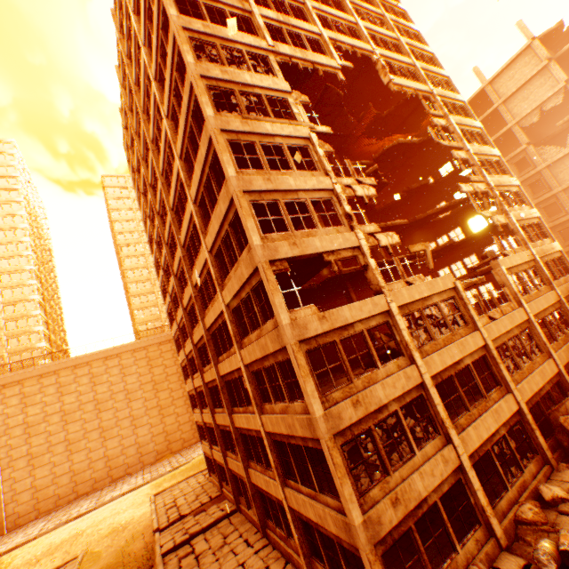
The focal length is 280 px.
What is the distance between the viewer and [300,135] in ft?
44.7

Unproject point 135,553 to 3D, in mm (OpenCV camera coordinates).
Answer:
(-10379, 18744, 19828)

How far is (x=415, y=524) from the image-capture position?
11680mm

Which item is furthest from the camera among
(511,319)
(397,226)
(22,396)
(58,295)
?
(58,295)

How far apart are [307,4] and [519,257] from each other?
21.9 metres

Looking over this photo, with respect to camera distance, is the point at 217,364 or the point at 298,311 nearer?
the point at 298,311

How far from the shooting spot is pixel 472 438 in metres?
11.0

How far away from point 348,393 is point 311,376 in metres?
1.51

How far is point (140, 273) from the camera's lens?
61.2m

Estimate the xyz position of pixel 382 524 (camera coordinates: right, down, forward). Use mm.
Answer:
(2876, 7040, 8328)

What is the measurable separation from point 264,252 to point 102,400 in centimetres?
4596

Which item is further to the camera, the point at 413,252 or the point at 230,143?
the point at 413,252

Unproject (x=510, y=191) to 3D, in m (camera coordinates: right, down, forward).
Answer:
(17.84, -7.33, 22.44)

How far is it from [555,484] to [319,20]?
30.1m

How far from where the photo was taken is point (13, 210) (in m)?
55.5

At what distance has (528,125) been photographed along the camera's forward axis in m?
32.3

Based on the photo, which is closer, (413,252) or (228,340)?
(228,340)

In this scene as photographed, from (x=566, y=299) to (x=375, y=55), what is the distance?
2188 cm

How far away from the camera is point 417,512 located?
9.05 metres

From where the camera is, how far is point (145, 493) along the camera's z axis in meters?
30.5

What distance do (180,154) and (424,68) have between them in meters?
22.7

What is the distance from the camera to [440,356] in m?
12.0

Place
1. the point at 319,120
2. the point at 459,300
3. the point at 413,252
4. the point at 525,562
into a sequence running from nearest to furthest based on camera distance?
1. the point at 525,562
2. the point at 459,300
3. the point at 413,252
4. the point at 319,120
